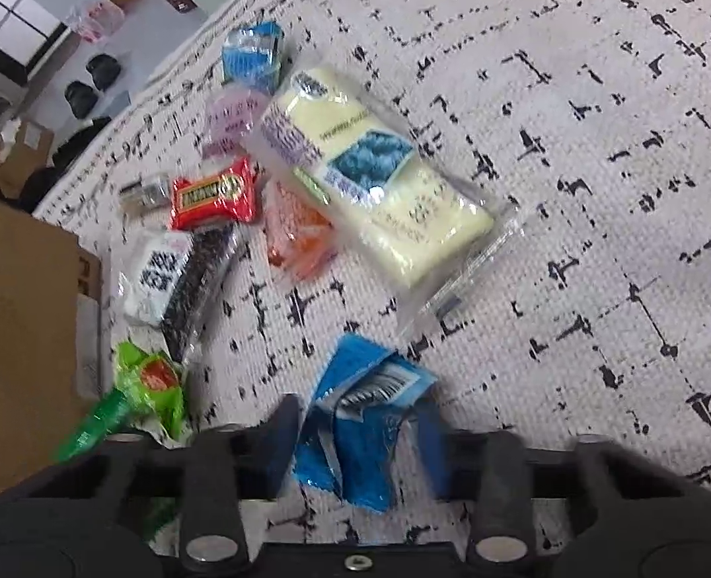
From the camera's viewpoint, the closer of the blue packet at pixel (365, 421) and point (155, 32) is the blue packet at pixel (365, 421).
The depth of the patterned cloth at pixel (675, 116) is 5.5 inches.
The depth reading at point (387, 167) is 6.7 inches.
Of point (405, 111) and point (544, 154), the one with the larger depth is point (405, 111).
